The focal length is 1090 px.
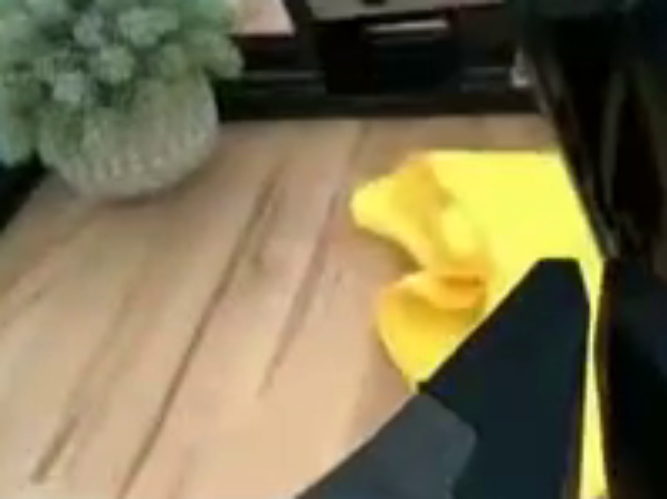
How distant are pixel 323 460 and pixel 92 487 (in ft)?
0.332

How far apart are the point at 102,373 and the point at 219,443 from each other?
84 millimetres

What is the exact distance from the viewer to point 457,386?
7.9cm

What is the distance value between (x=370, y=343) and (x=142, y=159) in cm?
18.3

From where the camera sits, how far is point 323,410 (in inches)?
19.99

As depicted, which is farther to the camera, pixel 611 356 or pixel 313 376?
pixel 313 376

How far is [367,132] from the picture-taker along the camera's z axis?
683mm

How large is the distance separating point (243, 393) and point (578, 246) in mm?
178

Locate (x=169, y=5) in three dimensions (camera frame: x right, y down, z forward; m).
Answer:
(-0.087, -0.133, 0.596)

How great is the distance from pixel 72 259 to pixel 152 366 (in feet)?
0.377

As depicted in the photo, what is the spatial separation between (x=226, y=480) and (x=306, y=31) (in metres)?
0.301

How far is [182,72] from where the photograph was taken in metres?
0.607

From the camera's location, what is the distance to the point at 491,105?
67.3cm

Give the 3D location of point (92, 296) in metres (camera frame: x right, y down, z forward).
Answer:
(-0.125, 0.023, 0.607)

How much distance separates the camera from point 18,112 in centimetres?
59.9

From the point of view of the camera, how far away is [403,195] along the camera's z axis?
60.2 centimetres

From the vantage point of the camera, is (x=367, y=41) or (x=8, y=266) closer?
(x=367, y=41)

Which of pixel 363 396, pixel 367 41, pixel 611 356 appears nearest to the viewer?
pixel 611 356

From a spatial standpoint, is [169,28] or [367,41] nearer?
[367,41]

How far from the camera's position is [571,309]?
91 mm

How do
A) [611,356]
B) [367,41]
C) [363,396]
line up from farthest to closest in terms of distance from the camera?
[363,396]
[367,41]
[611,356]

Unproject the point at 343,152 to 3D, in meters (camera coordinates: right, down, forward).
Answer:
(0.008, -0.060, 0.671)

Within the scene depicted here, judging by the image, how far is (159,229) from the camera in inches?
25.33
